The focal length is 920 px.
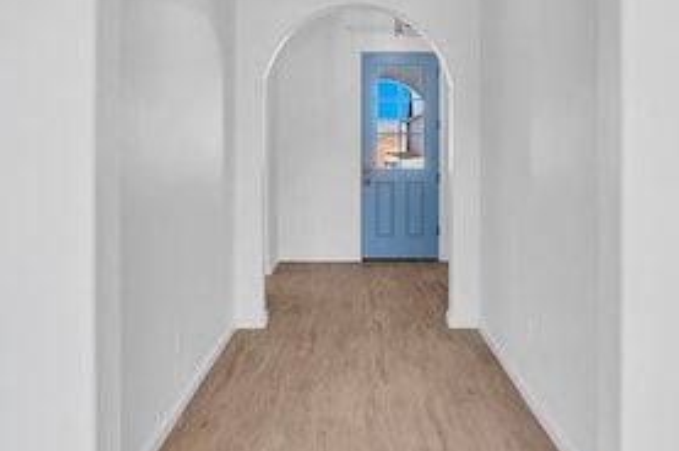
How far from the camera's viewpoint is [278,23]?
6.48 meters

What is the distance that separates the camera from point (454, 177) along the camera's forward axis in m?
6.62

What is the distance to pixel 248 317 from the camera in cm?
677

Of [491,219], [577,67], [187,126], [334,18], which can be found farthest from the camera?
[334,18]

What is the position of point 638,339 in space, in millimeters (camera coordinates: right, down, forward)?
(807, 304, 2491)

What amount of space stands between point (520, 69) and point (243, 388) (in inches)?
91.6

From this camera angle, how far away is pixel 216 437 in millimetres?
4387

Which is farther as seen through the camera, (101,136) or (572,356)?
(572,356)

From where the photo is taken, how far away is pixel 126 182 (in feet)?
11.7

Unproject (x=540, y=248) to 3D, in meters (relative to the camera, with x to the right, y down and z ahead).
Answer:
(0.98, 0.11, 4.49)

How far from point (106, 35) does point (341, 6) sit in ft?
13.6

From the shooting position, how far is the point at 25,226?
249cm

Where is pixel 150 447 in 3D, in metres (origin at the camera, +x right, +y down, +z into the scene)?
(-0.81, 0.95, 4.10)

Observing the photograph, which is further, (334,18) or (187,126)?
(334,18)

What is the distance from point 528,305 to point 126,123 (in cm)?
236

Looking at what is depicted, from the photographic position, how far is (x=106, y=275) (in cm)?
261

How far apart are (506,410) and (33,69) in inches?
124

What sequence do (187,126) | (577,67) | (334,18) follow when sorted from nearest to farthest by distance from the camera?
(577,67)
(187,126)
(334,18)

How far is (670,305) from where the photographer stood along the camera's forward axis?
2.48 m

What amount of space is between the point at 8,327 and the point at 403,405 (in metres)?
2.71

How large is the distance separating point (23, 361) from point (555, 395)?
8.25 feet

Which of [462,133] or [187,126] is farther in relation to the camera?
[462,133]

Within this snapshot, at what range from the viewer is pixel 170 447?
4.27 metres
